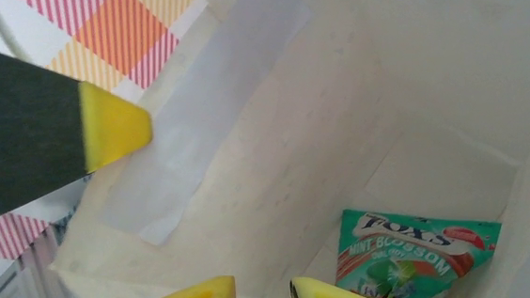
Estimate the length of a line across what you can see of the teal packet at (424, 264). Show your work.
True size ≈ 11.0 cm
Edge pixels: (337, 257), (473, 269)
Apparent size = √((473 − 337)² + (269 − 257)²) = 137 px
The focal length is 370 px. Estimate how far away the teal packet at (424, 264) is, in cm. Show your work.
Depth = focal length × true size / apparent size = 370 × 11.0 / 137 = 29.7 cm
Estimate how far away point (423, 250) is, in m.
0.31
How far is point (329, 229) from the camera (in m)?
0.37
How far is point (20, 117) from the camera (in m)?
0.13
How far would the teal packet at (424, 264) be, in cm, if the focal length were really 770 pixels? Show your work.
Depth = focal length × true size / apparent size = 770 × 11.0 / 137 = 61.8 cm
